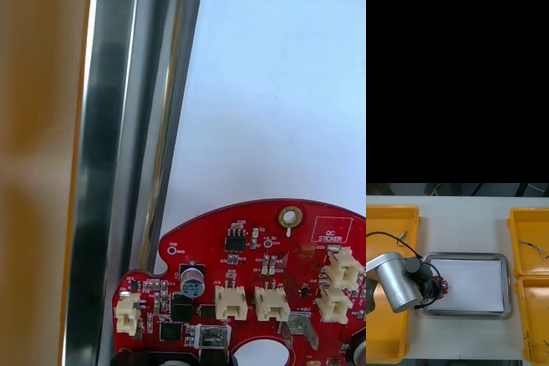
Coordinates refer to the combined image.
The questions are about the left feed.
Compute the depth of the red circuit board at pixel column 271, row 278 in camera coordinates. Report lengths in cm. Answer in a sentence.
Along the camera's viewing axis, the red circuit board at pixel column 271, row 278 is 9.8cm out.

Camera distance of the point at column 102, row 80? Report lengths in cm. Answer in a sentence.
Measured from the camera, the point at column 102, row 80 is 8.1cm away.

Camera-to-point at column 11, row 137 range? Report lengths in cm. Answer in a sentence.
The camera sees the point at column 11, row 137 at a depth of 10.6cm.

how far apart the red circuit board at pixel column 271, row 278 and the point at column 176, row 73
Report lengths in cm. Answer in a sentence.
The estimated distance from the point at column 176, row 73 to the red circuit board at pixel column 271, row 278 is 7.1cm.

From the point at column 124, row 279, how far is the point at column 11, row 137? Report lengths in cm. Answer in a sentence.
Taking depth into account, the point at column 124, row 279 and the point at column 11, row 137 are 5.9cm apart.

